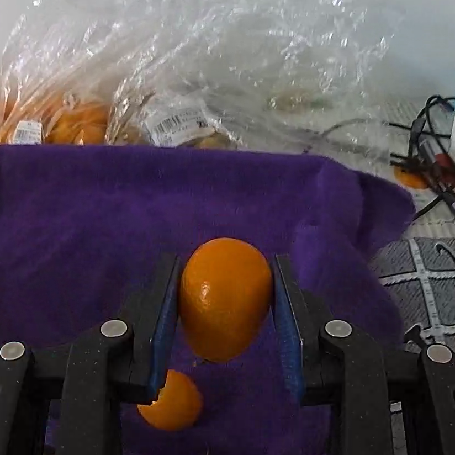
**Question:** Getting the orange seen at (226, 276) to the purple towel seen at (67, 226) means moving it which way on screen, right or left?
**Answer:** Left

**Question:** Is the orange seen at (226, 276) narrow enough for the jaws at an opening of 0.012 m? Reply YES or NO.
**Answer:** NO

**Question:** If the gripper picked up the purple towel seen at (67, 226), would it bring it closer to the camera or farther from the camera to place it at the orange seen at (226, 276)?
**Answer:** Closer

